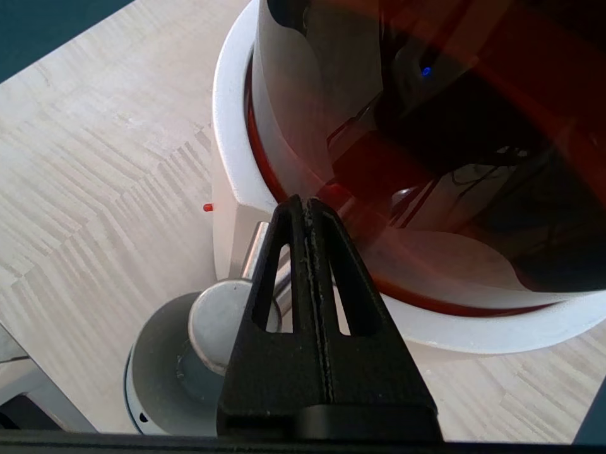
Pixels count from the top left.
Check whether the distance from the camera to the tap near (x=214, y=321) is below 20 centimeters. yes
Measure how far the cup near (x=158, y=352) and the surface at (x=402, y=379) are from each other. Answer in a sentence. The cup near (x=158, y=352) and the surface at (x=402, y=379) are 16.7 centimeters apart.
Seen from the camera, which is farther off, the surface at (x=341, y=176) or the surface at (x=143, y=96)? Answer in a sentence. Of the pair the surface at (x=341, y=176) and the surface at (x=143, y=96), the one farther out is the surface at (x=143, y=96).
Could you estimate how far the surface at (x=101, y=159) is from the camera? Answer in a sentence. Along the camera's viewing axis, the surface at (x=101, y=159) is 39.2 centimeters out.
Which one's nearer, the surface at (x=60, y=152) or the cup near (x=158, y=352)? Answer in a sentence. Of the surface at (x=60, y=152) and the cup near (x=158, y=352), the camera is closer to the cup near (x=158, y=352).
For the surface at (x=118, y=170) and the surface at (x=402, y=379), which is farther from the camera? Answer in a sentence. For the surface at (x=118, y=170) versus the surface at (x=402, y=379), the deeper object is the surface at (x=118, y=170).
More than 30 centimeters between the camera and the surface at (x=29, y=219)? yes
